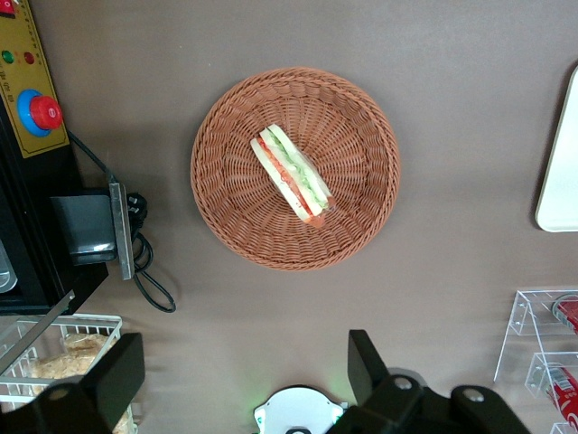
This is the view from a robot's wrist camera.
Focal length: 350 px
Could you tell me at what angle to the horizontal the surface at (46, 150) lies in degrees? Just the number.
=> 88
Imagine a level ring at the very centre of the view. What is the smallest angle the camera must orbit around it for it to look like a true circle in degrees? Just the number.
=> 23
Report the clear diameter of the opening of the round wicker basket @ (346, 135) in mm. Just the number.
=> 275
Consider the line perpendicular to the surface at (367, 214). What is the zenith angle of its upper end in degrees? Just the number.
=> 61
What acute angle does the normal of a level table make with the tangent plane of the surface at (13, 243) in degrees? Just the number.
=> 87
